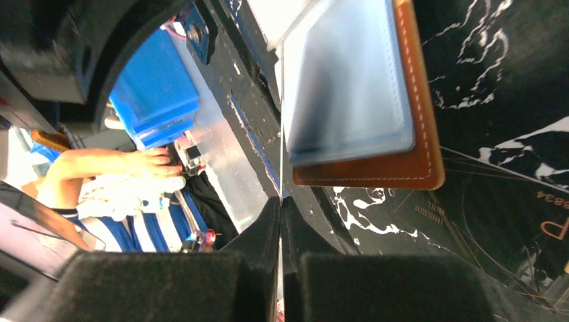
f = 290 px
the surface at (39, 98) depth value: 75 millimetres
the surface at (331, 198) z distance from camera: 221 millimetres
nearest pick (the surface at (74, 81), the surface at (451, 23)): the surface at (74, 81)
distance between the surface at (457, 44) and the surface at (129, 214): 979 millimetres
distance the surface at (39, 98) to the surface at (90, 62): 15 millimetres
